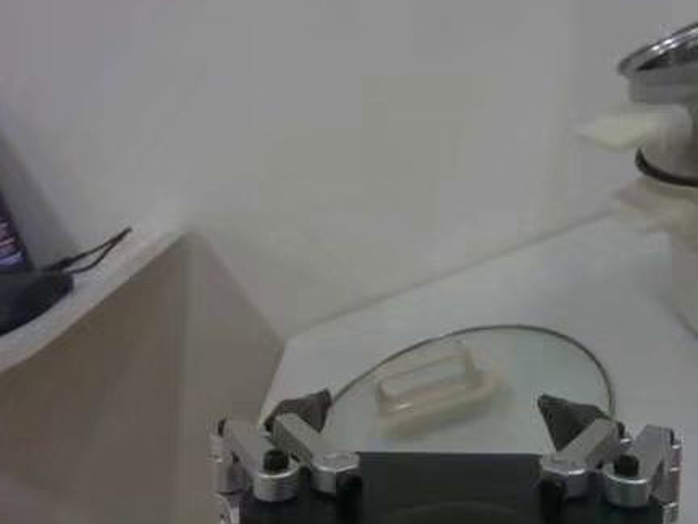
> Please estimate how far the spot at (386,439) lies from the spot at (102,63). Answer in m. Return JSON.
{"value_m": 0.546}
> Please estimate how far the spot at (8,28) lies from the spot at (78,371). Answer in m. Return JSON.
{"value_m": 0.452}
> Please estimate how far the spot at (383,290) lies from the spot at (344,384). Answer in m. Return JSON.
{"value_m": 0.193}
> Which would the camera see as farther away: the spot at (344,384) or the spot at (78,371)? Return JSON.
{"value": "spot at (78,371)"}
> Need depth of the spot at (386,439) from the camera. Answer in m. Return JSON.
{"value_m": 0.446}
